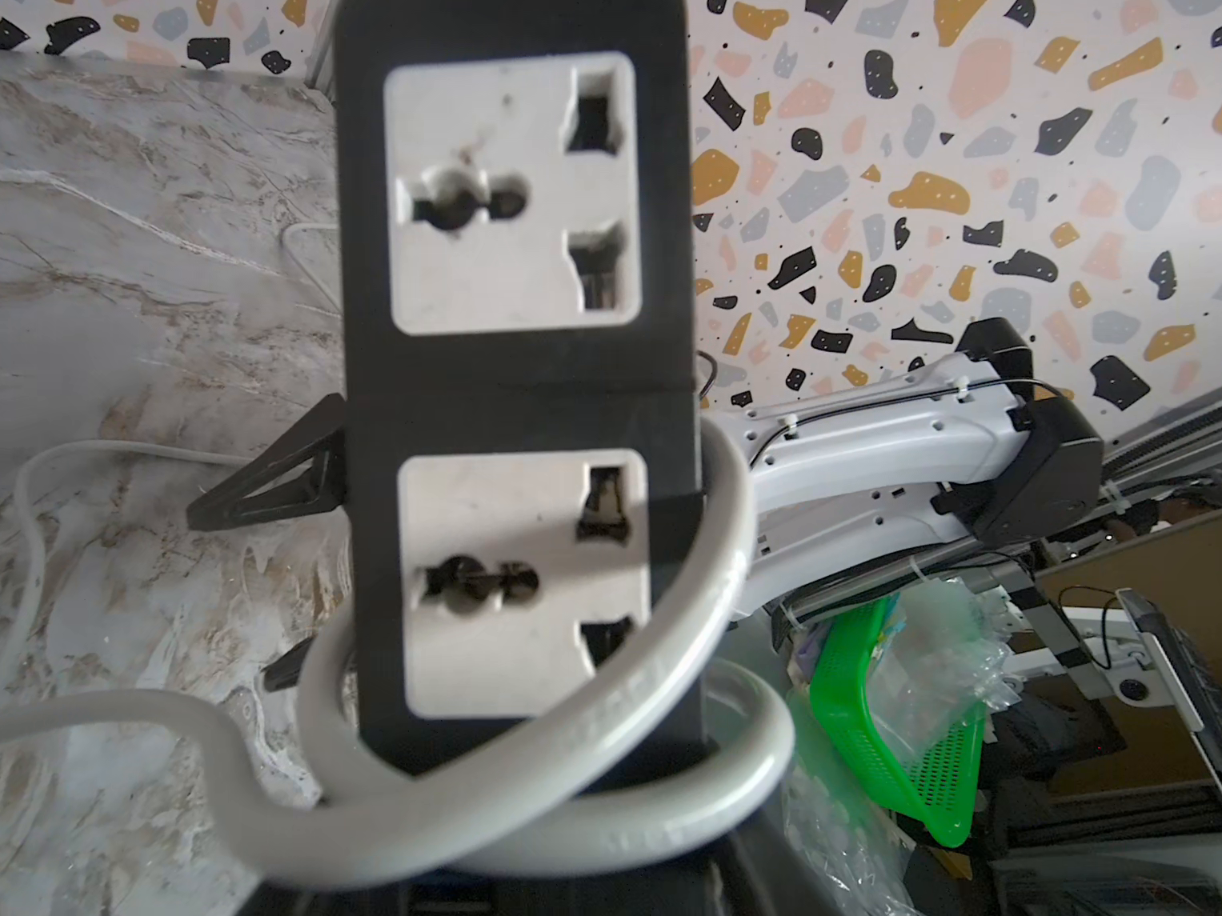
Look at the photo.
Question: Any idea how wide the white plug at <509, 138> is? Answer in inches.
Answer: 1.2 in

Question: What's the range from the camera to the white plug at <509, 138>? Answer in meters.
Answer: 0.067 m

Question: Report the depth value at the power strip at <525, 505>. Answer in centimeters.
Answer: 6.9 cm

